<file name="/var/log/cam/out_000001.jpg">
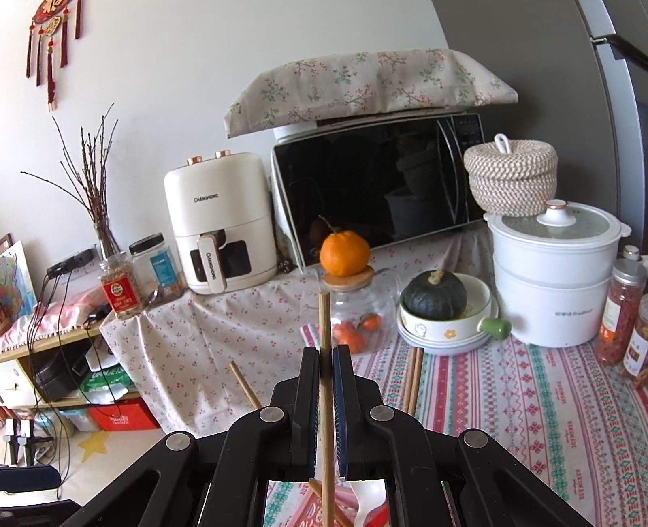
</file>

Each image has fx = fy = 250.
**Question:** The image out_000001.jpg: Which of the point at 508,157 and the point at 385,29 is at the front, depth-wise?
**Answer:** the point at 508,157

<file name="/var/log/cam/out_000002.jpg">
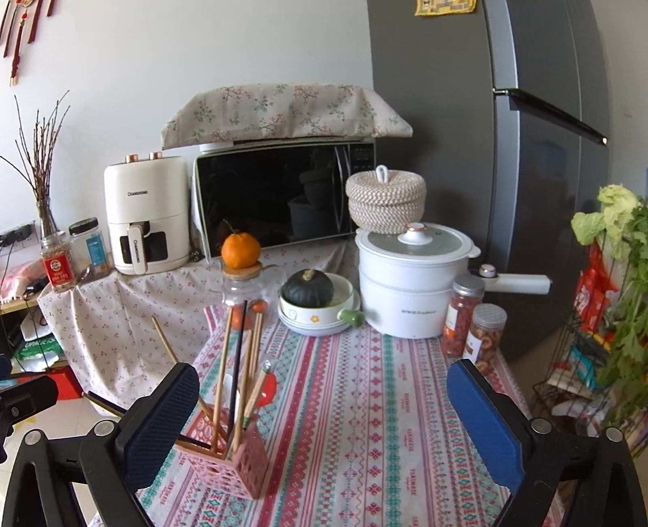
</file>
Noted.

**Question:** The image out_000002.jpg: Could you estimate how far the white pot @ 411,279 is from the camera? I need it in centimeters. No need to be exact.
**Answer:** 50cm

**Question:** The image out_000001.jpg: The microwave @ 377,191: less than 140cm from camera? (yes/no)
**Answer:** yes

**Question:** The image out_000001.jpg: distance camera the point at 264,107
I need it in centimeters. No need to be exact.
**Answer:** 44cm

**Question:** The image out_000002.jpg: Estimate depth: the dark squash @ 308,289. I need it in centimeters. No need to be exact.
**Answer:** 59cm

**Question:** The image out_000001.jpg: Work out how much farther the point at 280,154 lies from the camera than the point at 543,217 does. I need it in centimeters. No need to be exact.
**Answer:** 14cm

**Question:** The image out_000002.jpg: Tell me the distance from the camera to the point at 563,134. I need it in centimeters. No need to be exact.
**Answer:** 58cm

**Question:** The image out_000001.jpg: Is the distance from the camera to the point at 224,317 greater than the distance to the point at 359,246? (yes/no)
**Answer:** yes

